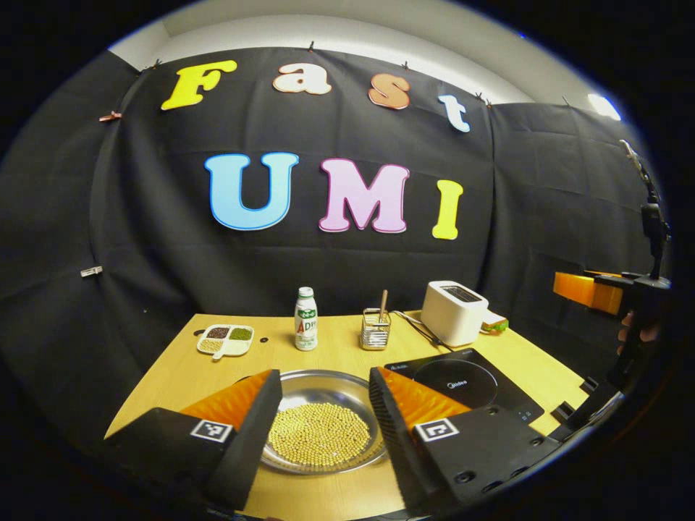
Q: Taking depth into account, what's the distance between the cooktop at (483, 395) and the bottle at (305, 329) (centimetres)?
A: Around 48.6 centimetres.
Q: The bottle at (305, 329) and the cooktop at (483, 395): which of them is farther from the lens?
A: The bottle.
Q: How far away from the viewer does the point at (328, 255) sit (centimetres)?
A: Around 88.1 centimetres.
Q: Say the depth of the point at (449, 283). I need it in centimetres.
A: Around 77.5 centimetres.
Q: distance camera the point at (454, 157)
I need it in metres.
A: Around 0.947 metres.
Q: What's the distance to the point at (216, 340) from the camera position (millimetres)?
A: Around 565 millimetres.
